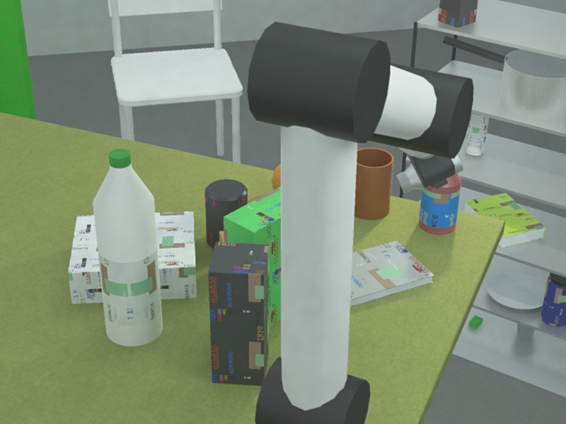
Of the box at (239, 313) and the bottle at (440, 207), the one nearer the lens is the box.
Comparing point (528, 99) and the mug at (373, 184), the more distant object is point (528, 99).
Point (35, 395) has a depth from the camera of 4.6 feet.
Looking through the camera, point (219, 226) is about 5.6 feet away.
